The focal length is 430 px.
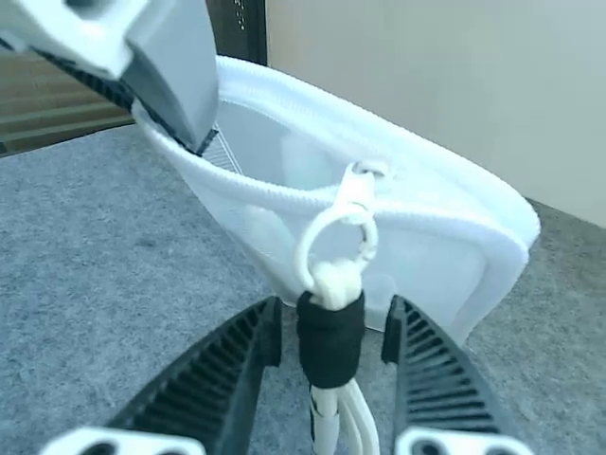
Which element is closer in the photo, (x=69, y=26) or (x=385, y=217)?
(x=69, y=26)

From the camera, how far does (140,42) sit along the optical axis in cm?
9.3

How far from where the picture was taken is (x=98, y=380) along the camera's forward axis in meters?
0.257

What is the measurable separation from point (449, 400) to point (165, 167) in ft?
1.494

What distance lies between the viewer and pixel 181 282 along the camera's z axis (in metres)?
0.330

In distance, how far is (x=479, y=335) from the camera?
292mm

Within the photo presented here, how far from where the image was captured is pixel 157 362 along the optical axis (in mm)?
269

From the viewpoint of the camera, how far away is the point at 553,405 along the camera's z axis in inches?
9.81

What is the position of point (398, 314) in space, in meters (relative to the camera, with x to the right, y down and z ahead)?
(0.023, 0.024, 0.118)

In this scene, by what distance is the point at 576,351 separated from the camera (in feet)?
0.928

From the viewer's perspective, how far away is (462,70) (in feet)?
1.446

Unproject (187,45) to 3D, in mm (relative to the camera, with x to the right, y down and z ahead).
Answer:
(-31, -45, 106)

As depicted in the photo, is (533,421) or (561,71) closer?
(533,421)

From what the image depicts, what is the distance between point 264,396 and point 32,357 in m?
0.151

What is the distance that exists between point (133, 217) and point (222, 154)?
0.283 metres

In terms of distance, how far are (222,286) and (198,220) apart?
0.318ft

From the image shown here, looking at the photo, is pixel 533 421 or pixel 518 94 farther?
pixel 518 94

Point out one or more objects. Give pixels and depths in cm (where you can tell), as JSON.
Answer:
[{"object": "pouch", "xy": [416, 228]}, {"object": "pale wall", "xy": [426, 76], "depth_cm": 47.5}, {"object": "black sleeve", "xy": [331, 336], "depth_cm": 10.7}]
